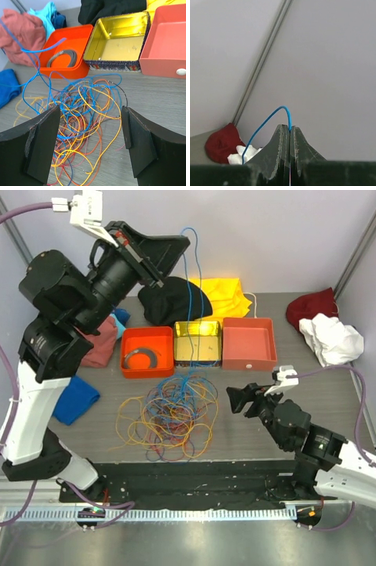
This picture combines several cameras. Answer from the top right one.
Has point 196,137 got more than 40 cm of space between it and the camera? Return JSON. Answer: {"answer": true}
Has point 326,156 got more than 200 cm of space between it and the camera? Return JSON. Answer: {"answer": false}
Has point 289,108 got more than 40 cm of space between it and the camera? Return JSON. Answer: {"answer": true}
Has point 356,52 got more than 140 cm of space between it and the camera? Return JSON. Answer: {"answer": false}
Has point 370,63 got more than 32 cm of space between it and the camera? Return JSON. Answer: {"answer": true}
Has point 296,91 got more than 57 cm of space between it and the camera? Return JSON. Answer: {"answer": true}
